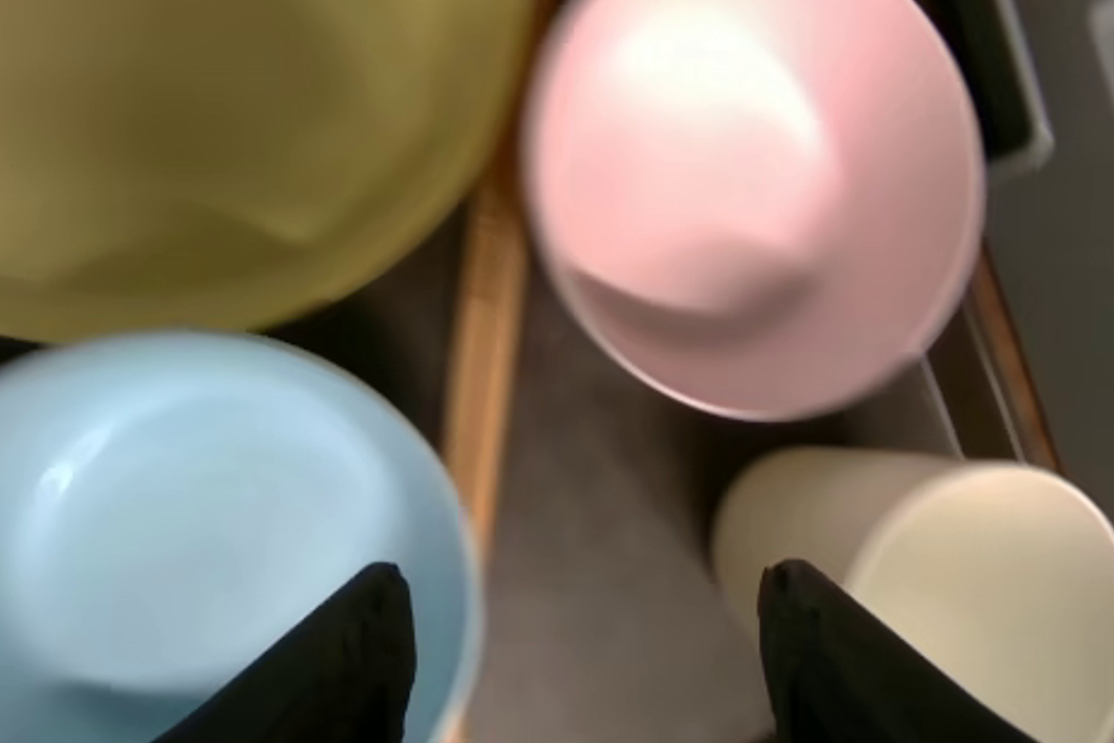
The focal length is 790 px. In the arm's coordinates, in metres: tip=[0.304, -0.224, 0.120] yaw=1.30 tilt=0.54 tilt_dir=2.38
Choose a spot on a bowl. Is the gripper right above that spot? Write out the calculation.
Bowl: pixel (136, 500)
Going straight down, the gripper lands at: (453, 455)
Gap right in the image ≈ -0.079 m
Gap up in the image ≈ -0.010 m
Image right, in the arm's axes = (cos(yaw), sin(yaw)) = (cos(1.30), sin(1.30)) = (0.267, 0.964)
Image up, in the arm's axes = (-sin(yaw), cos(yaw)) = (-0.964, 0.267)
Move = gap right · image right + gap up · image up = -0.079 · (0.267, 0.964) + (-0.010) · (-0.964, 0.267) = (-0.011, -0.079) m
New position = tip + move = (0.304, -0.224) + (-0.011, -0.079) = (0.293, -0.303) m
Length of the move = √((-0.011)² + (-0.079)²) = 0.080 m
Lined up (within 0.02 m)? 0.080 ≥ 0.02, so no
